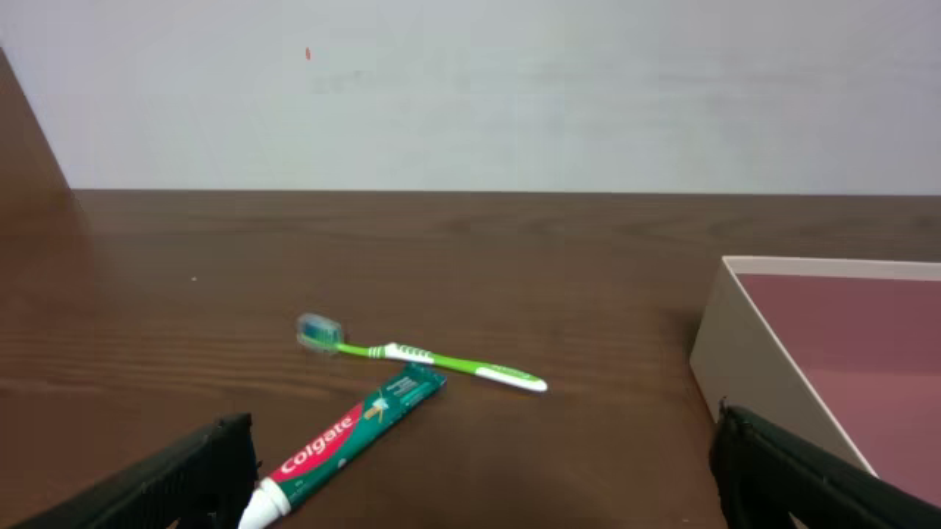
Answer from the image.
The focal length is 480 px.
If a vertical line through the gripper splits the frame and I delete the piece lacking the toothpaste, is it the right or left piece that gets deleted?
right

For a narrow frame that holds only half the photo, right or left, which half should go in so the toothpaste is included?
left

